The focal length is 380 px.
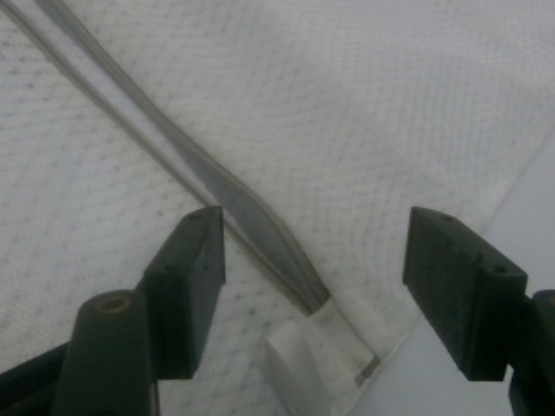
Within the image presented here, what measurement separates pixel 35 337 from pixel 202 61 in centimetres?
12.6

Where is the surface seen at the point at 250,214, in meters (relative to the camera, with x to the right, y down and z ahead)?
(-0.010, 0.002, 0.135)

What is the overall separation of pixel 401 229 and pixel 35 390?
143mm

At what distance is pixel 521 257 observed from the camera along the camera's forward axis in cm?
17.8

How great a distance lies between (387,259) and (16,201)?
5.48 inches

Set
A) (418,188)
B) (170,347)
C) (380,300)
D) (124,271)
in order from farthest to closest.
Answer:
1. (418,188)
2. (380,300)
3. (124,271)
4. (170,347)

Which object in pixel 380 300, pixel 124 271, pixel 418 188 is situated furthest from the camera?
pixel 418 188

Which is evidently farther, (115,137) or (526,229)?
(526,229)

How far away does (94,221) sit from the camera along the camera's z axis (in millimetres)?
134

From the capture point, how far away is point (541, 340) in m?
0.060

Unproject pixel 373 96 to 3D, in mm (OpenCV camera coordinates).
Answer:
(49, -57, 191)

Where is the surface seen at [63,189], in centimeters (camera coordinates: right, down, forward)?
(-7.6, -0.7, 13.4)

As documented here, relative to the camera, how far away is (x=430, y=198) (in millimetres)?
179

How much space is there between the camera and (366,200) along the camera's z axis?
0.552 ft

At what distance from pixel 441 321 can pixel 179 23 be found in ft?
0.543

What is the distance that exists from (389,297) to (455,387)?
1.75 inches

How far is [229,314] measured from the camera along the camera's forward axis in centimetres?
12.1

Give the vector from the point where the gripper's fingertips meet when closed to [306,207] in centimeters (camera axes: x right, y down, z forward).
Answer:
(0.1, -0.7, 3.5)

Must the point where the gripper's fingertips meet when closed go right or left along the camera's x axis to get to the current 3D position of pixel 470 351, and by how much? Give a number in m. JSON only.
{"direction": "right", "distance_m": 0.026}

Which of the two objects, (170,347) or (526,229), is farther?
(526,229)

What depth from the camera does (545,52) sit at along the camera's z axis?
25.2 centimetres

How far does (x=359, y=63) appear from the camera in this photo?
0.199 metres

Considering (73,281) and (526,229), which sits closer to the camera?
(73,281)

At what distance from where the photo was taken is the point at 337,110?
0.597ft

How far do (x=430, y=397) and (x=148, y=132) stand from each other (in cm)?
14.9

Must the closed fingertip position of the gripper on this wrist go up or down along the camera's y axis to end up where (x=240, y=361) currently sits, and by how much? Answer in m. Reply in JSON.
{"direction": "down", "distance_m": 0.040}

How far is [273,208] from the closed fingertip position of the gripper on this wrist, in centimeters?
2.5
